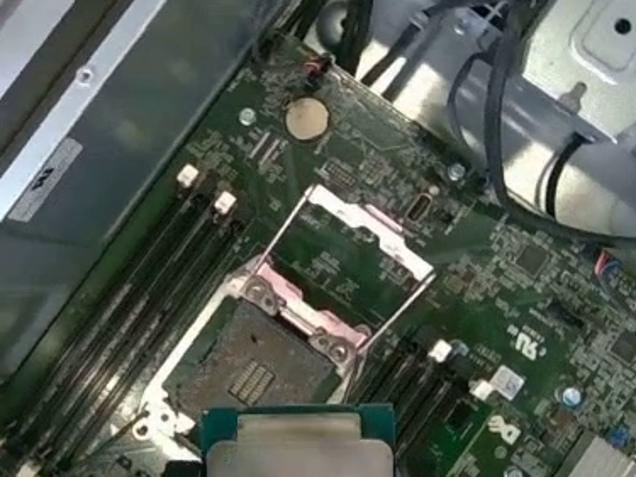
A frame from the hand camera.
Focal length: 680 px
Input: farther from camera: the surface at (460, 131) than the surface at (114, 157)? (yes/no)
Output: Yes
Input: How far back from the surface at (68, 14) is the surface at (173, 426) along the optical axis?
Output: Estimated 13.8 cm.
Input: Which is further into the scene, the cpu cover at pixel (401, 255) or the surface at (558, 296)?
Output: That would be the surface at (558, 296).
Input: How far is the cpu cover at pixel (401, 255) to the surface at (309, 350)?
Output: It's about 6.9 cm.
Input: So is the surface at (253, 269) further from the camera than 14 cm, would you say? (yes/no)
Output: Yes
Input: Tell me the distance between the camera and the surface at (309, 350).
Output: I'd say 30.7 cm.
